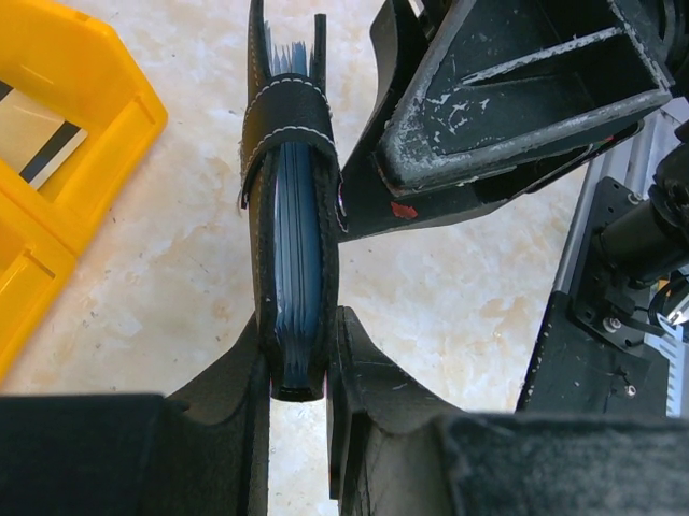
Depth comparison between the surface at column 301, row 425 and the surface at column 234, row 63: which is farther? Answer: The surface at column 234, row 63.
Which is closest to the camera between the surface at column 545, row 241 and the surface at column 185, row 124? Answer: The surface at column 185, row 124.
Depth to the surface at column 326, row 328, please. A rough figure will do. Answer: 11 cm.
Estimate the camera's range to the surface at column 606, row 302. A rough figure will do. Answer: 41 cm.
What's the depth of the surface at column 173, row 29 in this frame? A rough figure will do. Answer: 38 cm.
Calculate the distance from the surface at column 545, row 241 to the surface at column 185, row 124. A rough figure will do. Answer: 33 cm.
